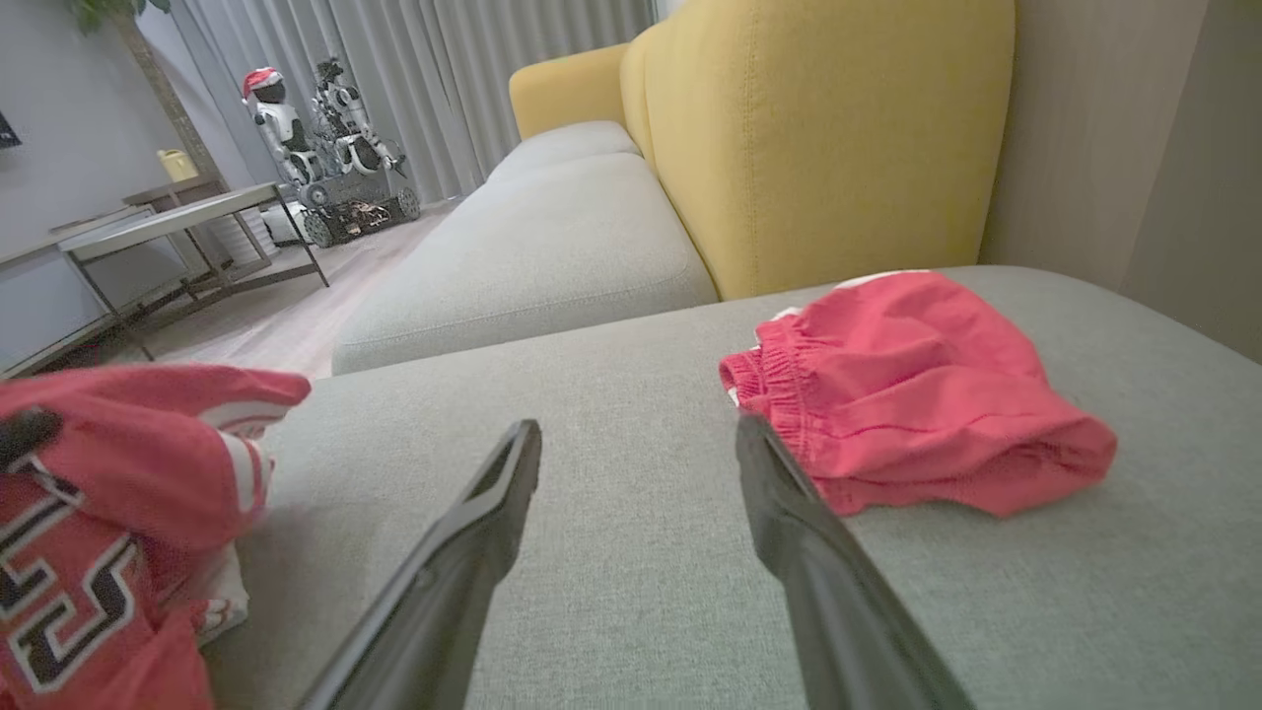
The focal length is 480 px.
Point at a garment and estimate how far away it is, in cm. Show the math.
Position in the image: (891, 378)
Endpoints: (817, 301), (1011, 513)
Size in the image = sqrt((1011 - 817)**2 + (513 - 301)**2) = 287 px
Physical size ~ 14.8 cm
Distance from the camera = focal length * physical size / size in the image = 480 * 14.8 / 287 = 24.8 cm
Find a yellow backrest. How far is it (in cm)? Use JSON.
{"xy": [816, 106], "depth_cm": 48.9}
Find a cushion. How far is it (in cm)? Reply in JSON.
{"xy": [558, 254], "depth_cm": 72.4}
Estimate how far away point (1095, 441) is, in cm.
20.0
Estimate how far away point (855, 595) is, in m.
0.067
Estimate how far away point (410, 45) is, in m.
3.150
